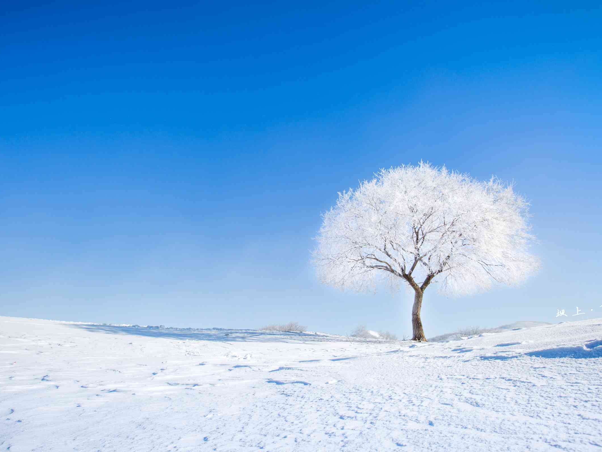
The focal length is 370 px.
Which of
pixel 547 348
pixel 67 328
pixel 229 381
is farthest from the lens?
pixel 67 328

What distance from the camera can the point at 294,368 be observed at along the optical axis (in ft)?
19.2

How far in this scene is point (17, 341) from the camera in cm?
898

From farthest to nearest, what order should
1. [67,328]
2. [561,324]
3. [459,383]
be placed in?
[67,328]
[561,324]
[459,383]

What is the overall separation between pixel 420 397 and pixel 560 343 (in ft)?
8.07

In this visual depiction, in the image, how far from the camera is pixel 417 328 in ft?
57.1

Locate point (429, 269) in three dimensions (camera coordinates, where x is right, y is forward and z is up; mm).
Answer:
(6018, 17403, -2028)

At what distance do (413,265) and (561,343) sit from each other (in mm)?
13230

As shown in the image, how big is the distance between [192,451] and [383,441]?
4.63ft

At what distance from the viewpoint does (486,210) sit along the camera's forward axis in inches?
667

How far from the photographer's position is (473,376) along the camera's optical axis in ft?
12.6

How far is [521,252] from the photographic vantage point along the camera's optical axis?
17721 millimetres

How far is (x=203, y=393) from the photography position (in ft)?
15.1

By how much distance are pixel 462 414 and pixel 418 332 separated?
15573 mm

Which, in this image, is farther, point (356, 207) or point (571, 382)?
point (356, 207)

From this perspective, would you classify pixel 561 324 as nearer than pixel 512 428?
No

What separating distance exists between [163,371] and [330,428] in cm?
442

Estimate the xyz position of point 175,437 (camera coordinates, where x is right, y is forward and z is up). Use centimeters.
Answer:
(-106, 313, -178)

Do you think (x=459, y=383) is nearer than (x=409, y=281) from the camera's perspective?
Yes

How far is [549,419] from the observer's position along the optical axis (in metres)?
2.44

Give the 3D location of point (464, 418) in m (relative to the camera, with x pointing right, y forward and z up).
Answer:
(1.17, 2.67, -1.38)

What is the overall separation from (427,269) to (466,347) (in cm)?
1170

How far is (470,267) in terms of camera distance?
1710cm
